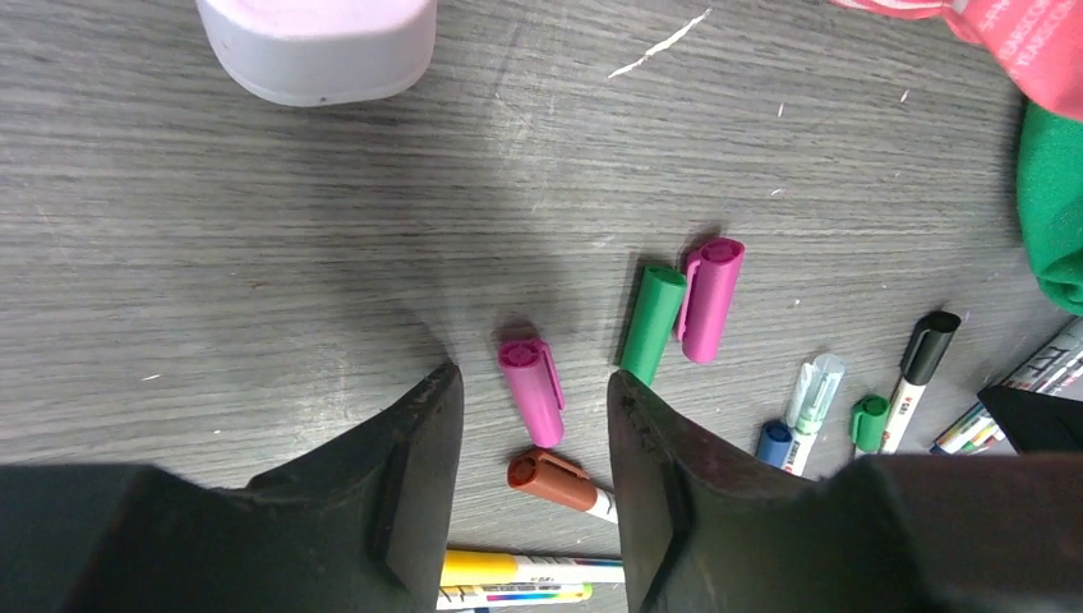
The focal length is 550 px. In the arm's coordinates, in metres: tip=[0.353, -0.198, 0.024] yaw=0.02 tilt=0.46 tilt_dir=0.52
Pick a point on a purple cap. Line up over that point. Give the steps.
Purple cap: at (524, 358)
Where the gripper would land: (532, 376)
Gap right in the picture: about -0.002 m
Gap up in the picture: about 0.007 m
Picture right, in the arm's axes = (cos(yaw), sin(yaw)) = (cos(0.02), sin(0.02)) = (1.000, 0.020)
Picture up, in the arm's axes = (-sin(yaw), cos(yaw)) = (-0.020, 1.000)
Move = gap right * picture right + gap up * picture up = -0.002 * (1.000, 0.020) + 0.007 * (-0.020, 1.000) = (-0.002, 0.007) m
Goal = tip + move = (0.353, -0.198) + (-0.002, 0.007) = (0.351, -0.191) m
Length of the move = sqrt((-0.002)^2 + 0.007^2) = 0.007 m
Lined up before moving (within 0.02 m)? 0.007 < 0.02, so yes
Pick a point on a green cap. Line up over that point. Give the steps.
Green cap: at (663, 284)
Where the gripper would land: (532, 376)
Gap right in the picture: about 0.036 m
Gap up in the picture: about 0.022 m
Picture right, in the arm's axes = (cos(yaw), sin(yaw)) = (cos(0.02), sin(0.02)) = (1.000, 0.020)
Picture up, in the arm's axes = (-sin(yaw), cos(yaw)) = (-0.020, 1.000)
Move = gap right * picture right + gap up * picture up = 0.036 * (1.000, 0.020) + 0.022 * (-0.020, 1.000) = (0.036, 0.023) m
Goal = tip + move = (0.353, -0.198) + (0.036, 0.023) = (0.389, -0.175) m
Length of the move = sqrt(0.036^2 + 0.023^2) = 0.043 m
Lined up before moving (within 0.02 m)? 0.043 >= 0.02, so no
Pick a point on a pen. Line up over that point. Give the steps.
Pen: at (934, 331)
Where the gripper would land: (532, 376)
Gap right in the picture: about 0.181 m
Gap up in the picture: about -0.043 m (measured in the arm's xy plane; from this camera angle, the point appears above the landing spot)
Picture right, in the arm's axes = (cos(yaw), sin(yaw)) = (cos(0.02), sin(0.02)) = (1.000, 0.020)
Picture up, in the arm's axes = (-sin(yaw), cos(yaw)) = (-0.020, 1.000)
Move = gap right * picture right + gap up * picture up = 0.181 * (1.000, 0.020) + (-0.043) * (-0.020, 1.000) = (0.182, -0.039) m
Goal = tip + move = (0.353, -0.198) + (0.182, -0.039) = (0.535, -0.237) m
Length of the move = sqrt(0.182^2 + (-0.039)^2) = 0.186 m
Lined up before moving (within 0.02 m)? 0.186 >= 0.02, so no
